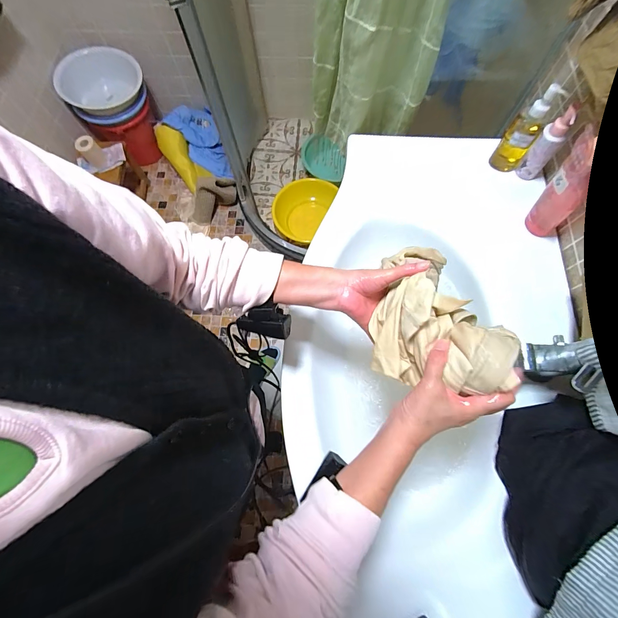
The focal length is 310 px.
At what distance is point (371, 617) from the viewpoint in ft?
1.501

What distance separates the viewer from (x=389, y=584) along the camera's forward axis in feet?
1.599

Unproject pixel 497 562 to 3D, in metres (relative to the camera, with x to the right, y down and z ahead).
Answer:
(0.292, 0.394, 0.478)

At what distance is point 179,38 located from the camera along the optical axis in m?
1.665

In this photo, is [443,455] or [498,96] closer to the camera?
[443,455]

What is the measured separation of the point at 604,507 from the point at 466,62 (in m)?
0.877

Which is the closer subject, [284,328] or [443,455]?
[284,328]

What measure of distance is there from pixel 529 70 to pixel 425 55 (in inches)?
12.36

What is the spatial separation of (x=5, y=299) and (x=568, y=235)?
79.9cm

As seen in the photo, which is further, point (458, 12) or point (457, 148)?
point (457, 148)

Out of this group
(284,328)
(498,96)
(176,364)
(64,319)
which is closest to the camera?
(64,319)

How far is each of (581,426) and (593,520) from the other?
0.373 ft

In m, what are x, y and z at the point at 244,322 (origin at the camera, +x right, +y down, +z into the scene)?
(-0.086, 0.019, 0.410)

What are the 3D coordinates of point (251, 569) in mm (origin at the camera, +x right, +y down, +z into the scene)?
(-54, 244, 289)

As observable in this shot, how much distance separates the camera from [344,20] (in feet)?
1.774

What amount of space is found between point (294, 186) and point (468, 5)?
1.181m

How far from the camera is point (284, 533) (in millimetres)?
304

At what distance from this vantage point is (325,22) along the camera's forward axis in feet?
1.853

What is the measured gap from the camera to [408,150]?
729 mm

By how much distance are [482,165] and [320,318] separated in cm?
52.6

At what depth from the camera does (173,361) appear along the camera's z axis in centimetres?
27.7

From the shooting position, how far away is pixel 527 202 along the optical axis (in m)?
0.703

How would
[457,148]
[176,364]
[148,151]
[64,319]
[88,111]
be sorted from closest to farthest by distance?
[64,319] → [176,364] → [457,148] → [88,111] → [148,151]
